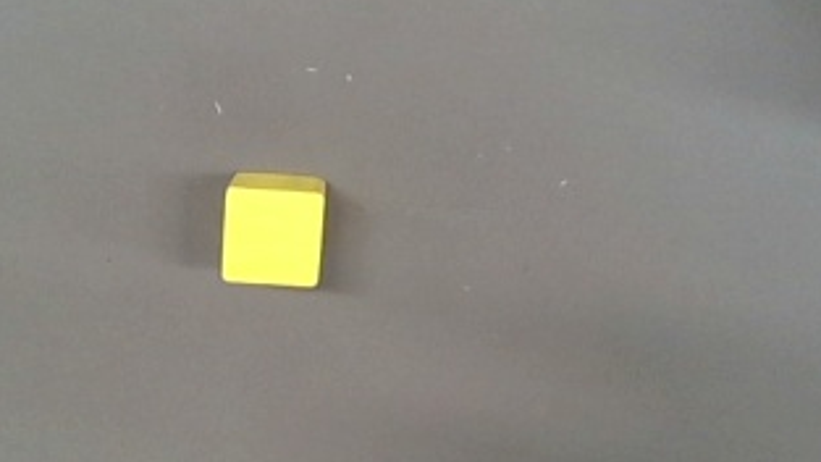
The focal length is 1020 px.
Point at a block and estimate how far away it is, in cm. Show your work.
Position in the image: (274, 208)
Endpoints: (269, 285), (277, 175)
Apparent size = sqrt((277 - 269)^2 + (285 - 175)^2) = 110 px
Real size ≈ 5.7 cm
Depth = focal length * real size / apparent size = 1020 * 5.7 / 110 = 52.9 cm
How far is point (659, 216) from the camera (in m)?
0.566
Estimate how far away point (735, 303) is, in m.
0.577
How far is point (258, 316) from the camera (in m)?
0.578
